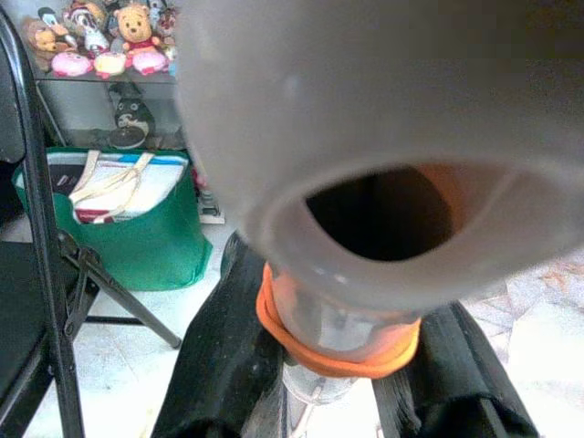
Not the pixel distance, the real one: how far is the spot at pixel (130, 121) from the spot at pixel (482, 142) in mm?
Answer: 1199 millimetres
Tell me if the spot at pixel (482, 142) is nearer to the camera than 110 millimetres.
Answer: yep
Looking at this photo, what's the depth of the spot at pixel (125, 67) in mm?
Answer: 823 millimetres
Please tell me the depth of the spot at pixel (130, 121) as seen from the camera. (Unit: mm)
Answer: 1096 millimetres
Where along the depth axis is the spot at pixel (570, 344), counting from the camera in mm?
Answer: 875 millimetres
